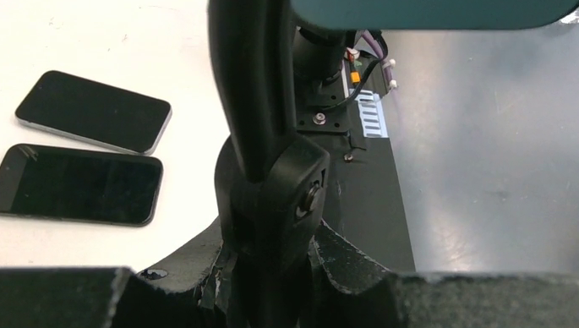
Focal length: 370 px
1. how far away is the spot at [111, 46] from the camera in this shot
Approx. 17.1 inches.
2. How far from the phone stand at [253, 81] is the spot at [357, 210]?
Approx. 12.8 inches.
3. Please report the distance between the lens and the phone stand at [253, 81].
Approx. 2.5 inches.
